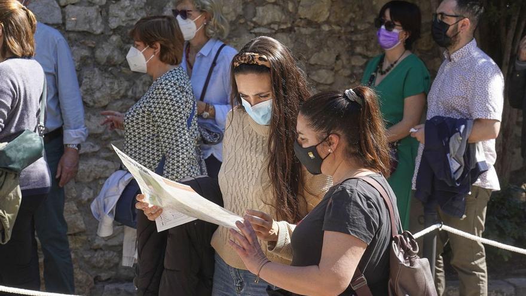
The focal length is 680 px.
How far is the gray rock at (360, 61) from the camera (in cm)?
516.0
